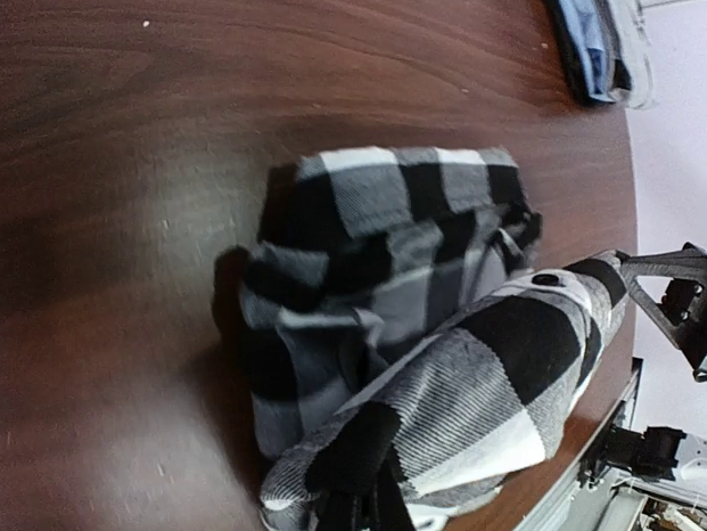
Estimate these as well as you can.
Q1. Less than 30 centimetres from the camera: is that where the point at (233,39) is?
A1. Yes.

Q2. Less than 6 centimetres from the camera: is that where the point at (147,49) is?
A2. No.

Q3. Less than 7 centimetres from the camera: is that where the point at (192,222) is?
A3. No.

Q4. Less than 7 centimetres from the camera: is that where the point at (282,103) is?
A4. No.

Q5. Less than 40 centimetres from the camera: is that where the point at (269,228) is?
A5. Yes.

